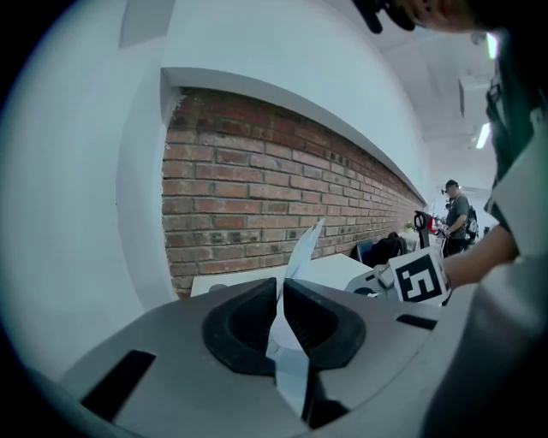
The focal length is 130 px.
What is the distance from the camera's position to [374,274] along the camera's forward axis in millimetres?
181

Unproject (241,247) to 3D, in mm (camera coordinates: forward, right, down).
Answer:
(494, -136, 119)

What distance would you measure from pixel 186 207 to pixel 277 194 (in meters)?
0.346

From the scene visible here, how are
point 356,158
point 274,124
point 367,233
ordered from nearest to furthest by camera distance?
point 274,124 → point 356,158 → point 367,233

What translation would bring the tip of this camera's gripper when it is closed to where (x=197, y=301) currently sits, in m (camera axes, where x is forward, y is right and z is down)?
(-0.048, -0.055, -0.003)

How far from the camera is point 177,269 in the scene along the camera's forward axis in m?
0.396

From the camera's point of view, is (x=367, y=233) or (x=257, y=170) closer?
(x=257, y=170)

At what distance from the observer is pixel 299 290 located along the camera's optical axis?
8.5cm

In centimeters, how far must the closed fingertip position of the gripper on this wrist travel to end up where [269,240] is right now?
43.5

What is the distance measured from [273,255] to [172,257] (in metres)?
0.406

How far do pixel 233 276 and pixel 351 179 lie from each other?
831 millimetres

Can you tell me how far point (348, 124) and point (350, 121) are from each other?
25 mm

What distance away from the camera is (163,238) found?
36.3 cm

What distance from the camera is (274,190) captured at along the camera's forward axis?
51.6 cm

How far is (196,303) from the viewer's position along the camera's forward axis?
6.0cm

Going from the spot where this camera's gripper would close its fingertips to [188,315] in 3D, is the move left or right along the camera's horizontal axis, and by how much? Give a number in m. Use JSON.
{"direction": "left", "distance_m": 0.052}

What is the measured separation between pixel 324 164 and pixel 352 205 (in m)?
0.343

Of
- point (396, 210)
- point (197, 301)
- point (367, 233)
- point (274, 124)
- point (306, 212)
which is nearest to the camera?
point (197, 301)

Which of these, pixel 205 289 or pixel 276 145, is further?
pixel 276 145

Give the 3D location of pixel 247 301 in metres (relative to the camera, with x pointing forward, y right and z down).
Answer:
(0.070, -0.017, 0.052)

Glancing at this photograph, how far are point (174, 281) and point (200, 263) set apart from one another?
0.462ft

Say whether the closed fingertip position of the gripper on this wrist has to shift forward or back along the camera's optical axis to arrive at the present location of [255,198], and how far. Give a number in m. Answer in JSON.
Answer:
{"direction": "forward", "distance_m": 0.377}

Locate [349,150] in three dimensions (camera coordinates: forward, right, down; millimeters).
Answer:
(676, 448, -415)

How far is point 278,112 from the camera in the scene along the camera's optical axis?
458 mm

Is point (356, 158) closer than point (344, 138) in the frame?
No

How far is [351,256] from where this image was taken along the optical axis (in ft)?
2.774

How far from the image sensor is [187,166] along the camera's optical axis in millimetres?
365
